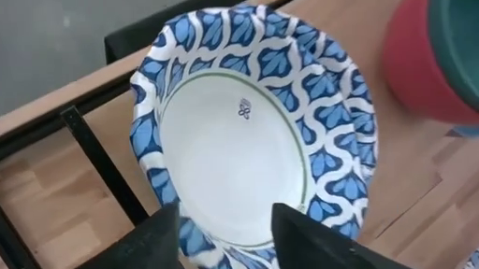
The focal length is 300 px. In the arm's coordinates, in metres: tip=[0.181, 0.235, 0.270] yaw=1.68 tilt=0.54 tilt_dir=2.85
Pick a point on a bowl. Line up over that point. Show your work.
Bowl: pixel (424, 92)
Spot straight below the gripper: (157, 210)
Offset right in the image ≈ 0.196 m
Offset up in the image ≈ 0.094 m
Image right, in the arm's axes = (cos(yaw), sin(yaw)) = (cos(1.68), sin(1.68)) = (-0.109, 0.994)
Image up, in the arm's axes = (-sin(yaw), cos(yaw)) = (-0.994, -0.109)
Move = offset right · image right + offset up · image up = 0.196 · (-0.109, 0.994) + 0.094 · (-0.994, -0.109) = (-0.115, 0.185) m
Target = tip + move = (0.181, 0.235) + (-0.115, 0.185) = (0.066, 0.420) m
Length of the move = √((-0.115)² + 0.185²) = 0.218 m
Already lined up (within 0.02 m)? 0.218 ≥ 0.02, so no
